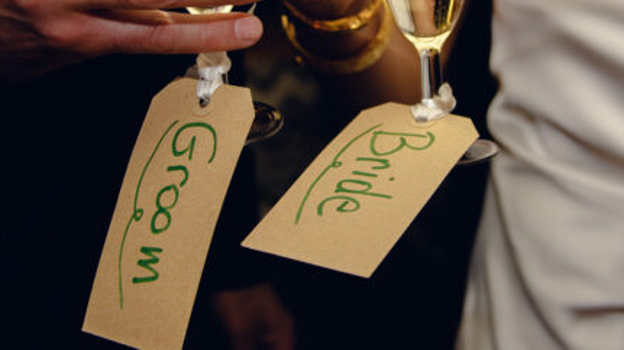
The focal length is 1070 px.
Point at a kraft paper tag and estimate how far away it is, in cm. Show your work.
Location: (167, 217)
Opposite edges: (126, 342), (222, 87)
Apparent span = √((222 - 126)² + (342 - 87)²) = 272 px
Actual span ≈ 11.1 cm
Distance from the camera = focal length × actual span / apparent span = 1070 × 11.1 / 272 = 43.7 cm
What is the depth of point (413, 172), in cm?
45.8
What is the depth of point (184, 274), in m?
0.42
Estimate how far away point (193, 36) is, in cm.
45.4
